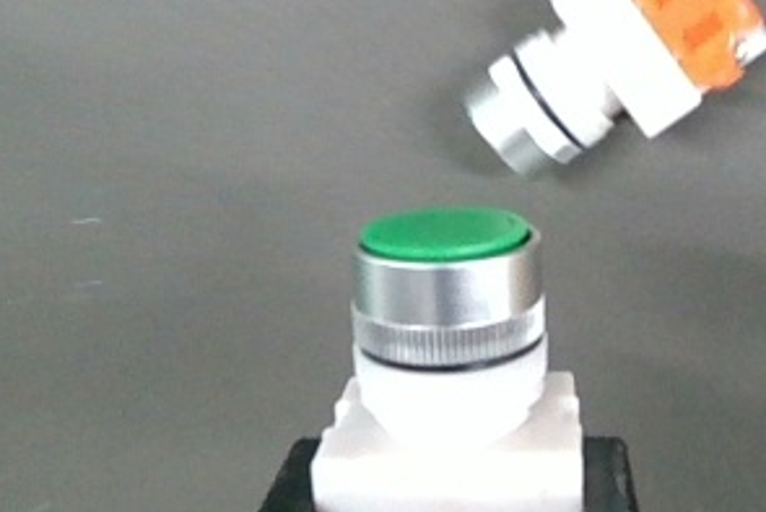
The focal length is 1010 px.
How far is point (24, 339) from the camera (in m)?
0.267
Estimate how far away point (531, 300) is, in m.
0.145
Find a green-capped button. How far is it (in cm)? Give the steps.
Position in the image: (427, 237)
Edge pixels: (362, 235), (528, 235)
Span in pixels = 528 - 362 = 166 px
Actual span ≈ 2.4 cm
Depth = focal length · actual span / span in pixels = 1010 · 2.4 / 166 = 14.6 cm
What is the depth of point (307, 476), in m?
0.147
